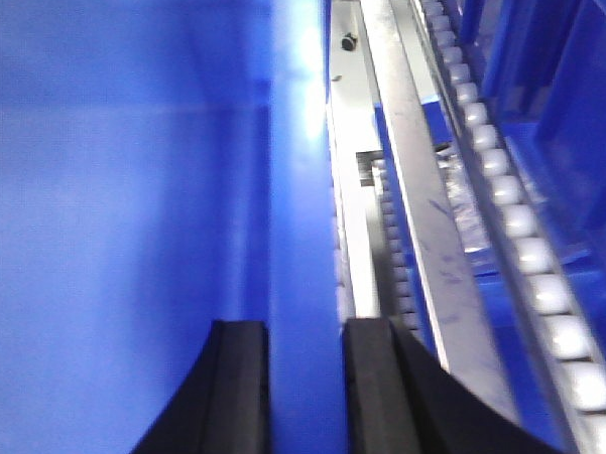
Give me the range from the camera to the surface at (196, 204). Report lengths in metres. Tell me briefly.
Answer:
Close to 0.30 metres.
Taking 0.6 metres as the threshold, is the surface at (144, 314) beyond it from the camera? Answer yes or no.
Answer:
No.
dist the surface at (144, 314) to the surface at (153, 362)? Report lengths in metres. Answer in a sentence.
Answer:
It's about 0.03 metres.
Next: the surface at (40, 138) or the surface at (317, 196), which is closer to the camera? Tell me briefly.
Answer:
Should be the surface at (317, 196).
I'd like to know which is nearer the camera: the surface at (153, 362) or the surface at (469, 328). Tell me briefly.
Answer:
The surface at (153, 362), by the look of it.
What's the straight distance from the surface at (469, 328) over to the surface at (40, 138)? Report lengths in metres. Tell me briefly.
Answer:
Looks like 0.30 metres.
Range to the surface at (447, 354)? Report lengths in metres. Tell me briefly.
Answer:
Maybe 0.33 metres.
